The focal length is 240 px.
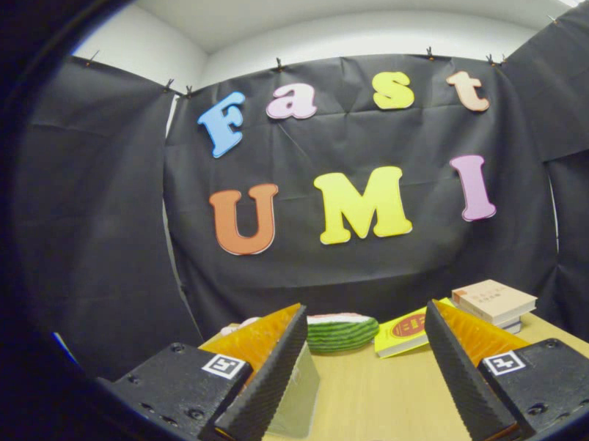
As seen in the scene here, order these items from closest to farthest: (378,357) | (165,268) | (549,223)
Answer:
1. (378,357)
2. (549,223)
3. (165,268)

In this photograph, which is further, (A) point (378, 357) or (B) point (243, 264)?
(B) point (243, 264)

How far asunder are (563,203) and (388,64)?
3.798ft

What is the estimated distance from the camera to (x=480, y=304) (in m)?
0.43

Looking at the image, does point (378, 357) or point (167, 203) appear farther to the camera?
point (167, 203)

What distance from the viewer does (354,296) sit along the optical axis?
2.732 feet

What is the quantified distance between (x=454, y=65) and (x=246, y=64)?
1.24m

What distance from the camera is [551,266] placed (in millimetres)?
554

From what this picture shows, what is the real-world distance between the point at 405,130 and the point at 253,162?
66.9 cm

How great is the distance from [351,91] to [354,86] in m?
0.04

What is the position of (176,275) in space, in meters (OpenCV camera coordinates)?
(-0.652, 0.324, 1.109)

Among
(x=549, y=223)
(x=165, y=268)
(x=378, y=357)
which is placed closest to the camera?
(x=378, y=357)

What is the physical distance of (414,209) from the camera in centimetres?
79.7

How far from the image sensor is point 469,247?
2.346 ft

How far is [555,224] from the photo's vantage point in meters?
0.56

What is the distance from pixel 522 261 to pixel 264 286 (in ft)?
3.64

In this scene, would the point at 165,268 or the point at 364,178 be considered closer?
the point at 364,178

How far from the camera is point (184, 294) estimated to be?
3.623ft

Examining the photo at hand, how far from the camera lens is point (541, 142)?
554 mm

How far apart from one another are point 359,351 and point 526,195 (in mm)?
966

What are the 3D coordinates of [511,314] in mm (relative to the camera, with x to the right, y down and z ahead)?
(477, 274, 329)

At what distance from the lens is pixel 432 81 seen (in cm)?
79.0

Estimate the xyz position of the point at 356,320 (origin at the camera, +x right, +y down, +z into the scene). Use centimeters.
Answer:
(15.4, 32.5, 59.3)
